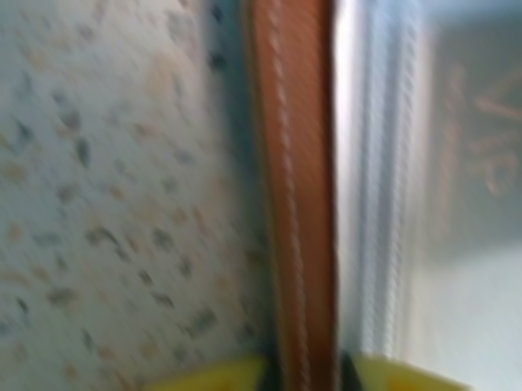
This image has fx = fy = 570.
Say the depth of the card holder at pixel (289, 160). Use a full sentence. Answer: The card holder at pixel (289, 160) sits 7.3 cm from the camera.
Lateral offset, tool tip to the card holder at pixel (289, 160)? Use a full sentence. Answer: The left-right offset of the card holder at pixel (289, 160) with respect to the end effector is 0.3 cm to the left.
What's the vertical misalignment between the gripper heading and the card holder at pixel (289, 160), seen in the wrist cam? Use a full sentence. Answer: In the gripper frame, the card holder at pixel (289, 160)'s up/down displacement from the approach line is 4.1 cm up.
